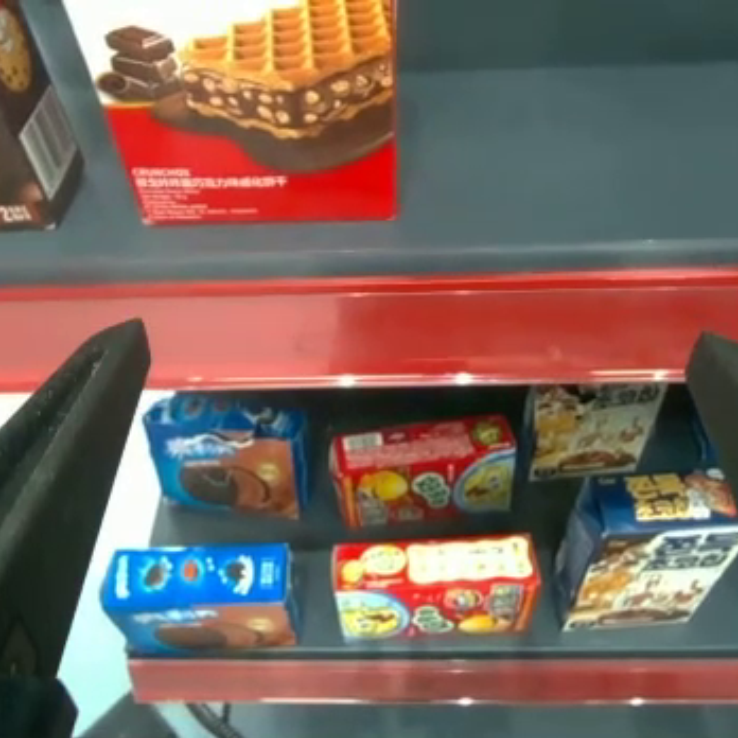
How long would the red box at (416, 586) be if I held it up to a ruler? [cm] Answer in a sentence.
Tip to tip, the red box at (416, 586) measures about 14.5 cm.
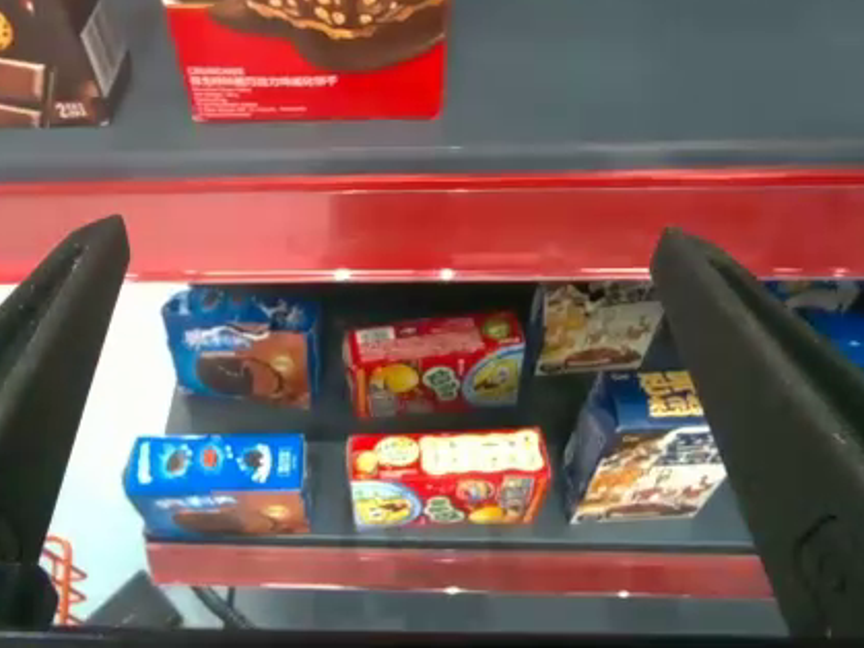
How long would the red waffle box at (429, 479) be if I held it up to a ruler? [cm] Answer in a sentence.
Tip to tip, the red waffle box at (429, 479) measures about 14.5 cm.
